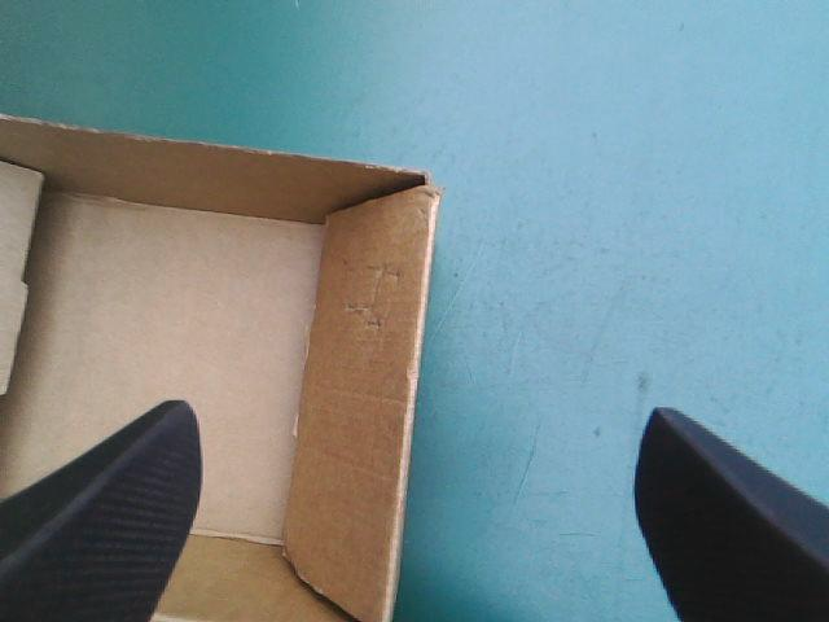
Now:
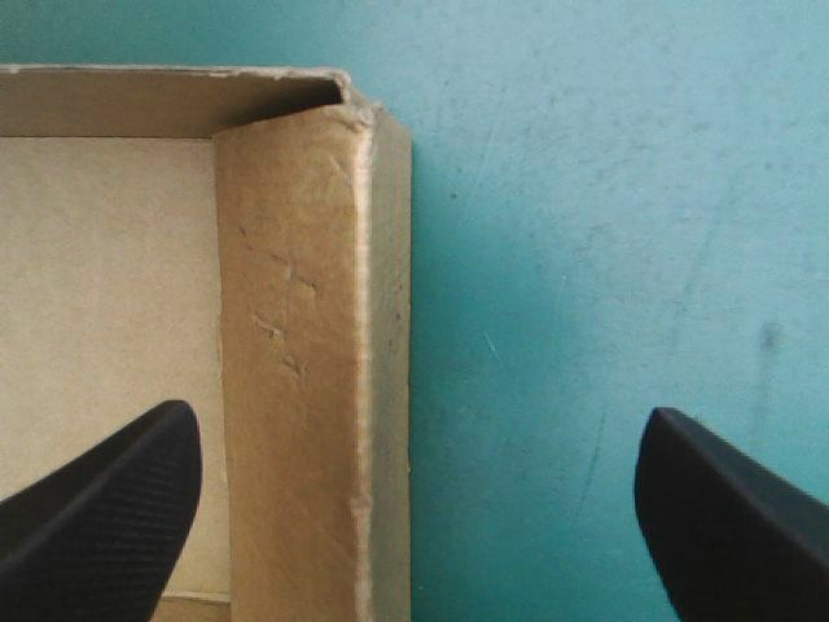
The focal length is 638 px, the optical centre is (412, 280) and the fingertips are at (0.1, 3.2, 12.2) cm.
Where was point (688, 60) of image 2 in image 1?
[598, 212]
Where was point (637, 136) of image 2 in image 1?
[567, 252]
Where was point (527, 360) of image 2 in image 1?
[493, 383]
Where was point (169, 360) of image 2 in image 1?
[258, 362]
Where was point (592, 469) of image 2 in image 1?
[529, 461]
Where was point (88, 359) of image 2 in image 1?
[202, 356]
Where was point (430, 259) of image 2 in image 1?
[437, 312]
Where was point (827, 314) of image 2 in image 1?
[676, 369]
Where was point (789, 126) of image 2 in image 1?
[655, 256]
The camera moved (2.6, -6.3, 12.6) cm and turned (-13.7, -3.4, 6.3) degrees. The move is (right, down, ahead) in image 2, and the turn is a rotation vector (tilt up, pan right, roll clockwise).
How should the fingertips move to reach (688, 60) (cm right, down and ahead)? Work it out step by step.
Match in image 1: (598, 212)
Lens distortion: small
With the camera's turn undone = (598, 212) rotated by (13.7, 3.4, -6.3) degrees = (635, 23)
Shift in x = 635 - 688 = -53 px
Pixels from centre = 635 - 412 = 223 px
Depth = (focal length * move right - pixels from centre * move ahead) / shift = (638 * 2.6 - 223 * 12.6) / (-53) = (1658.8 - 2809.8) / (-53) = -1151 / (-53) = 21.7 cm
Right of the camera = (x - centre x) * depth / focal length = (688 - 412) * 21.7 / 638 = 9.4 cm
Down from the camera = (y - centre y) * depth / focal length = (60 - 280) * 21.7 / 638 = -7.5 cm
Offset = (right, down, depth) - fingertips = (9.4, -7.5, 21.7) - (0.1, 3.2, 12.2) = (9.3, -10.7, 9.5) cm
If I closed now, would that point be between the fingertips? no
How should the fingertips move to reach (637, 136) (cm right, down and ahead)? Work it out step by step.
Match in image 1: (567, 252)
Lens distortion: small
With the camera's turn undone = (567, 252) rotated by (13.7, 3.4, -6.3) degrees = (603, 72)
Shift in y = 72 - 136 = -64 px
Pixels from centre = 72 - 280 = -208 px
Depth = (focal length * move down - pixels from centre * move ahead) / shift = (638 * (-6.3) - (-208) * 12.6) / (-64) = (-4019.4 - (-2620.8)) / (-64) = -1398.6 / (-64) = 21.9 cm
Right of the camera = (x - centre x) * depth / focal length = (637 - 412) * 21.9 / 638 = 7.7 cm
Down from the camera = (y - centre y) * depth / focal length = (136 - 280) * 21.9 / 638 = -4.9 cm
Offset = (right, down, depth) - fingertips = (7.7, -4.9, 21.9) - (0.1, 3.2, 12.2) = (7.6, -8.1, 9.7) cm
If I closed now, would that point be between the fingertips? no
